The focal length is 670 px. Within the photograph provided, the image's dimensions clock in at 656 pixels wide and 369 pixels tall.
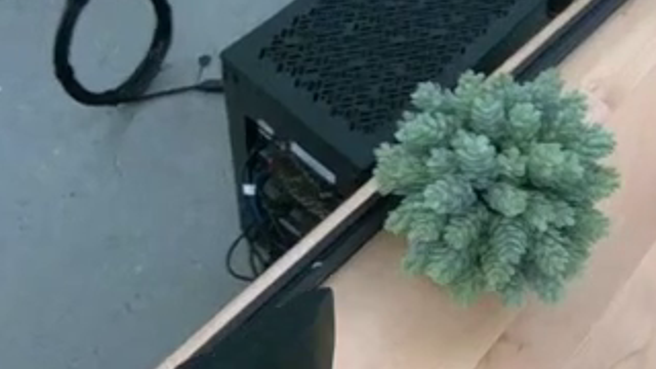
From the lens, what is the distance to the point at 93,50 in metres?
1.563

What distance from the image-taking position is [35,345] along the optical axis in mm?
1271

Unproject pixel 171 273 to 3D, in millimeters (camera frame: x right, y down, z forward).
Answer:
(-292, 173, 1345)

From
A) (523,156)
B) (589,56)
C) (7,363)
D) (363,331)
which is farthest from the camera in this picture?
(7,363)

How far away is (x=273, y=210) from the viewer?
1115 mm

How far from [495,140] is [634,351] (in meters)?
0.209

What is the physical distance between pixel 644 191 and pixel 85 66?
130.9cm

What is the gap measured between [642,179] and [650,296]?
0.343 feet

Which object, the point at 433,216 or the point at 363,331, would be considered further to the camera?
the point at 363,331

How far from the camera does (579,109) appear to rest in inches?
15.32

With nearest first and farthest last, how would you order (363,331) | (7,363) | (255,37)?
(363,331)
(255,37)
(7,363)

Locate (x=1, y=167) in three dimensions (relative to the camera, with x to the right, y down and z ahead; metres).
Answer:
(-0.629, -0.032, 1.436)

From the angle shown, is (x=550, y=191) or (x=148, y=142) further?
(x=148, y=142)

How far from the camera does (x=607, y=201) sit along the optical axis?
50.7 centimetres

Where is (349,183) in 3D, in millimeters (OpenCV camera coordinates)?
(31, -1, 860)

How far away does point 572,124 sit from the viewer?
0.378 metres

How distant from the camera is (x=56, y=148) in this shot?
1461 mm

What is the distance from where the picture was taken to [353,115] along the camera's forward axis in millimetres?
852

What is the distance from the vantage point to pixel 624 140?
538mm

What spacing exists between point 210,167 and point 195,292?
27.6cm

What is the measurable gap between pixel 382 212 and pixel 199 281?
3.018ft

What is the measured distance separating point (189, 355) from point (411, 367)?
0.138m
